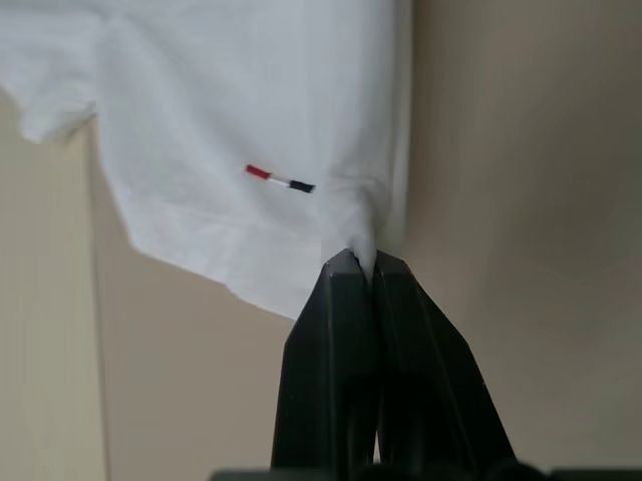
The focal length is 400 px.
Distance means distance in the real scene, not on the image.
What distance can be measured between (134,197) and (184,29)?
0.327 ft

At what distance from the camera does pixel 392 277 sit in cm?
7.6

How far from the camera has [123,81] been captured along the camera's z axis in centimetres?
22.9

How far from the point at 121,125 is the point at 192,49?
6.7cm

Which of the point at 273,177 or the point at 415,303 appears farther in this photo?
the point at 273,177

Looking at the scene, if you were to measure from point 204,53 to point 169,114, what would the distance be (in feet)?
0.124

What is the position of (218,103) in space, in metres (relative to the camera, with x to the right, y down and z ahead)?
(-0.053, -0.071, 0.201)

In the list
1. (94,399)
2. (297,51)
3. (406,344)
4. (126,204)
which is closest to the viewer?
(406,344)

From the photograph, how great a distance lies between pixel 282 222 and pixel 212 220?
0.148 feet

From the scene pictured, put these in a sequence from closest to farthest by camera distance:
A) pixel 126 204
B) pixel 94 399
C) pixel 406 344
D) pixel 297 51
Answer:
pixel 406 344
pixel 297 51
pixel 126 204
pixel 94 399

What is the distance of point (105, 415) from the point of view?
30.8 centimetres

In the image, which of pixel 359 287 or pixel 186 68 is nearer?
pixel 359 287

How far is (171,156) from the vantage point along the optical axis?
8.50 inches

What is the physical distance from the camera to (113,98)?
0.771 ft

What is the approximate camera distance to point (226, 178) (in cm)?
19.7

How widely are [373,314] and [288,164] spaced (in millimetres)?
122

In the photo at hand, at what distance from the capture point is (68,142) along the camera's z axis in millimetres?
293

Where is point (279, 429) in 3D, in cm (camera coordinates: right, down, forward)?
(-0.6, 2.7, 5.6)

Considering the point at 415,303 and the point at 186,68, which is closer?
the point at 415,303

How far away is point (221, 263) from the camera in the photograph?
21.1cm

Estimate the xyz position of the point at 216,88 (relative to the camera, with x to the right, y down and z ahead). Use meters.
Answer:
(-0.054, -0.079, 0.202)

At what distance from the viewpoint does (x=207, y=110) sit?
20.3cm

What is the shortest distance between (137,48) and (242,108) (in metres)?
0.081
